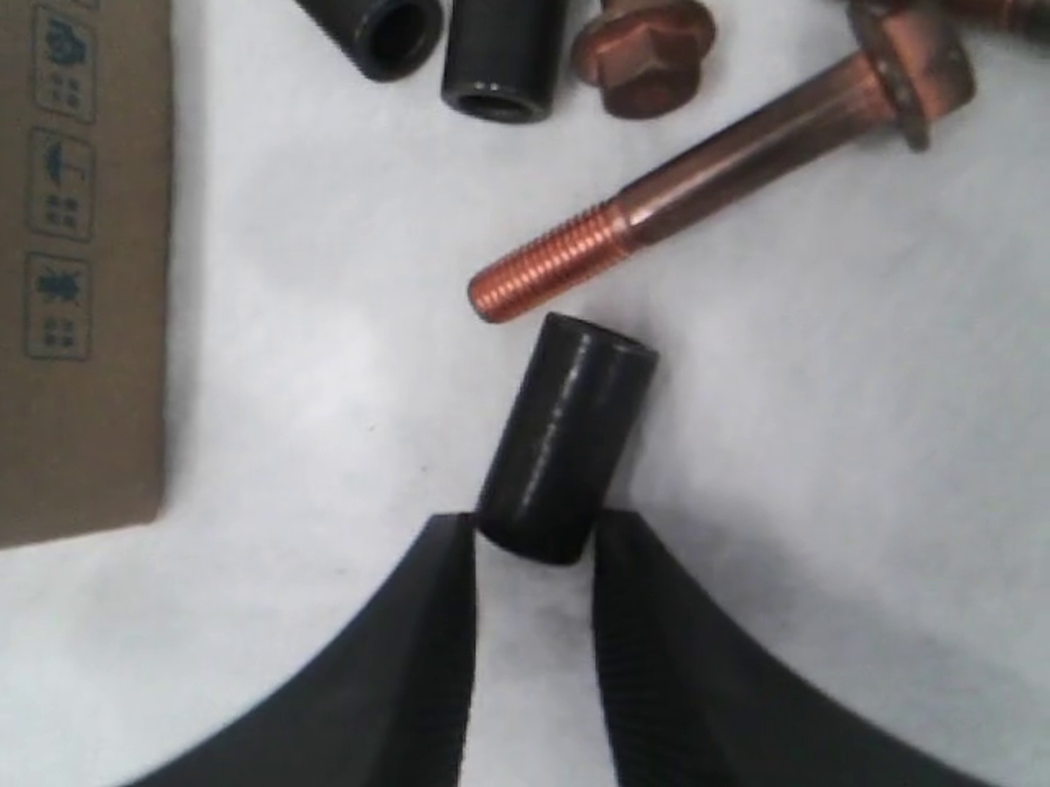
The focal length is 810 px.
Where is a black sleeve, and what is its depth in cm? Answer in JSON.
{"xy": [571, 438], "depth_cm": 11.9}
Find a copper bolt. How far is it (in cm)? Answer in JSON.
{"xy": [724, 164], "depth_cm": 12.0}
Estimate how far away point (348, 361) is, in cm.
15.7
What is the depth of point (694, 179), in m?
0.122
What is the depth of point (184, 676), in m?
0.170
